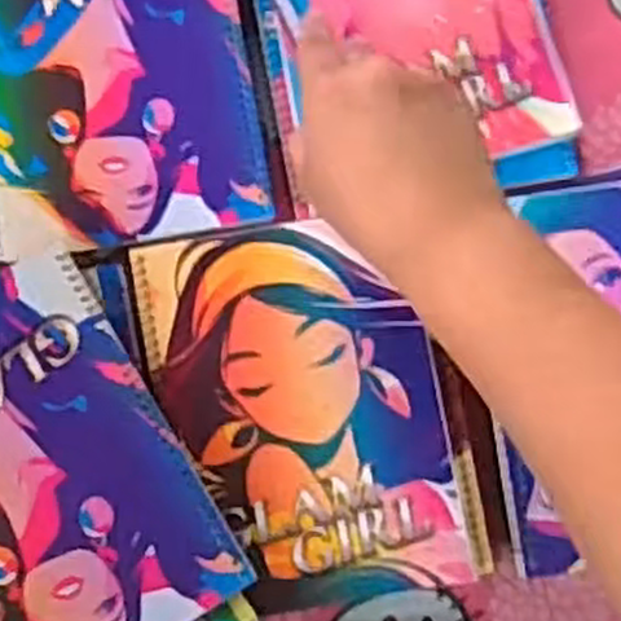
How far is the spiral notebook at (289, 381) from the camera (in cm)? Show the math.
Opposite edges: (302, 221), (422, 585)
Physical span ≈ 20.2 cm
Span in pixels = √((422 - 302)² + (585 - 221)²) = 383 px
Focal length ≈ 1010 px
Depth = focal length × physical span / span in pixels = 1010 × 20.2 / 383 = 53.3 cm
